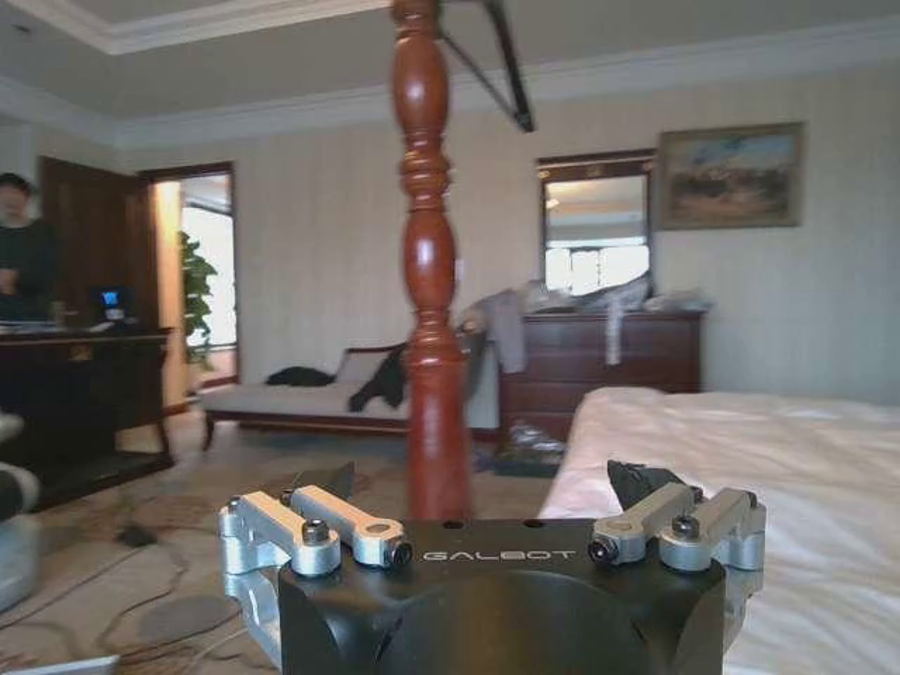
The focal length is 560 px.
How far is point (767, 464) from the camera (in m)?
0.911
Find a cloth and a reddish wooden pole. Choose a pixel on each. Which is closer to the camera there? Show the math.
Cloth: at (501, 308), depth ≈ 328.2 cm
Reddish wooden pole: at (439, 435), depth ≈ 76.0 cm
Depths: 76.0 < 328.2
Closer to the camera: reddish wooden pole
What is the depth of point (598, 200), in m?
3.564
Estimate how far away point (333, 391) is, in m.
3.590
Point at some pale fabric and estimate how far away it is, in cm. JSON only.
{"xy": [820, 460], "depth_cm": 91.2}
